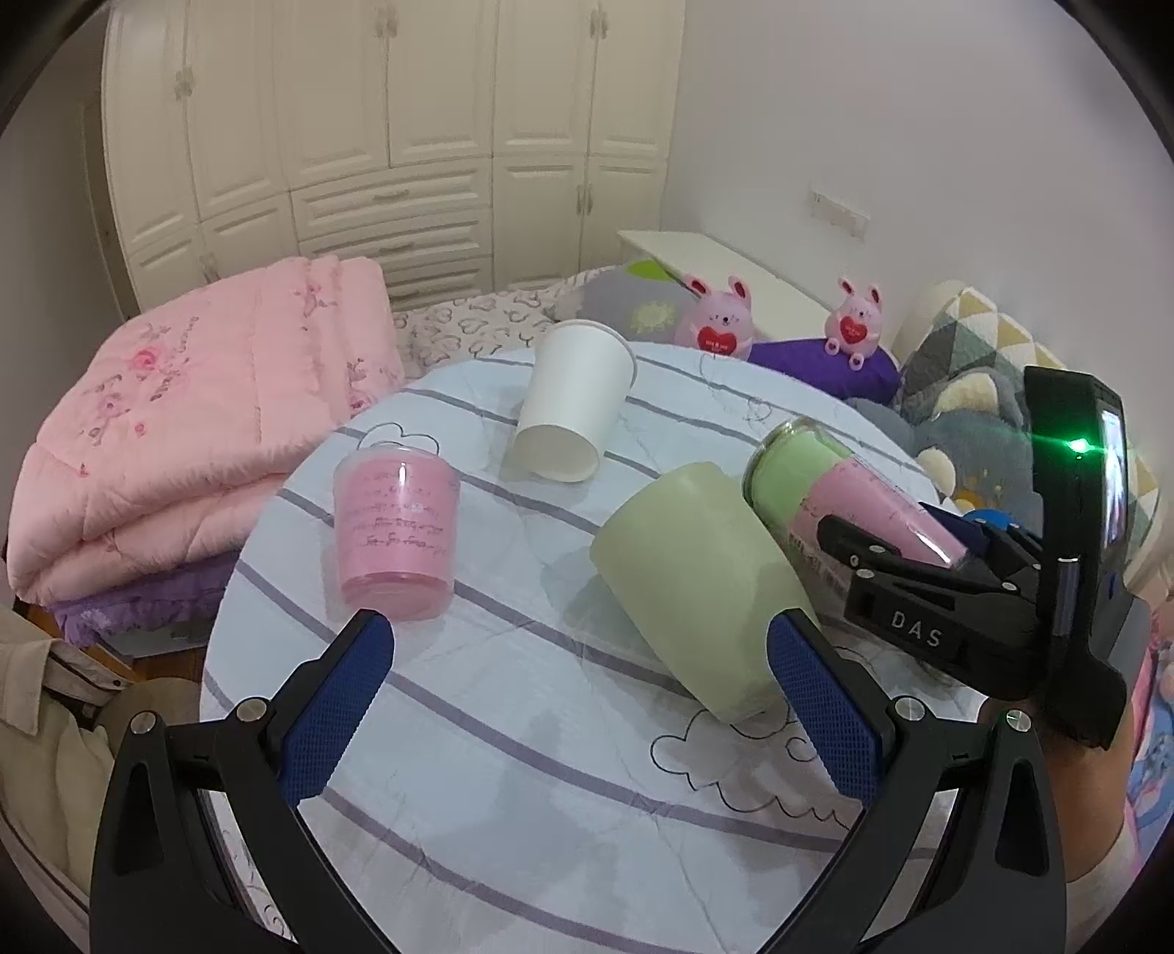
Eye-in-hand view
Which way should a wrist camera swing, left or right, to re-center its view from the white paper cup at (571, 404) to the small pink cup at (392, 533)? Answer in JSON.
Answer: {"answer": "left"}
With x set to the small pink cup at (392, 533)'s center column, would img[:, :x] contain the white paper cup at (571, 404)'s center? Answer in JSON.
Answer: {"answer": "no"}
